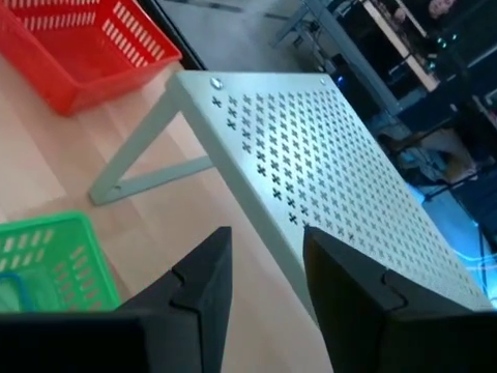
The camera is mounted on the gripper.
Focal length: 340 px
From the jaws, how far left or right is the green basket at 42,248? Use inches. It comes to 5.5 in to the left.
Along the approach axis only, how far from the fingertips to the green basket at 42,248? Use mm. Close to 92 mm.
